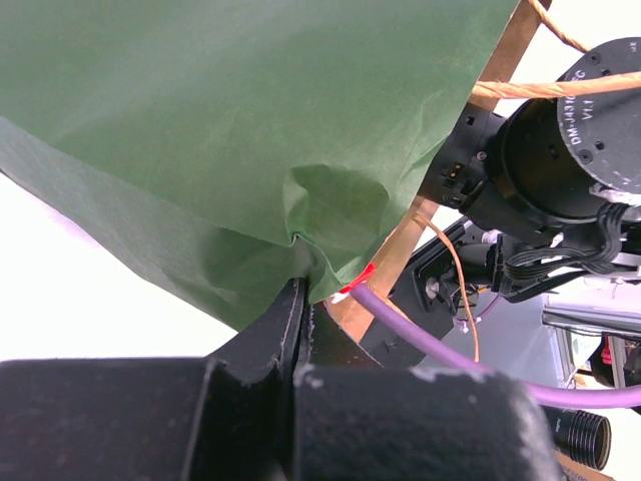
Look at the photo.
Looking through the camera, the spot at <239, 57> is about 13.7 cm away.
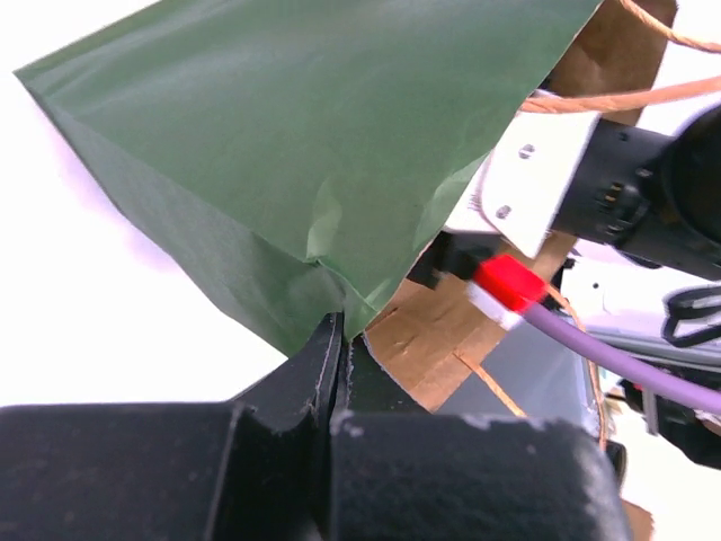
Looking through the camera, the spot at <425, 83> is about 14.1 cm away.
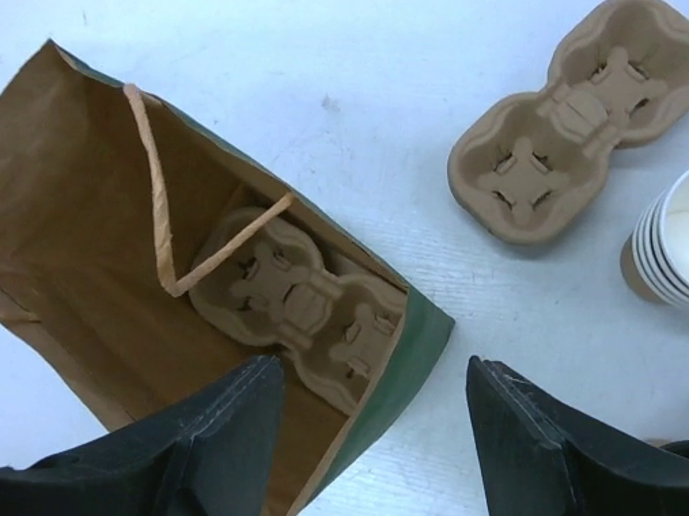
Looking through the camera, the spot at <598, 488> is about 5.9 cm away.
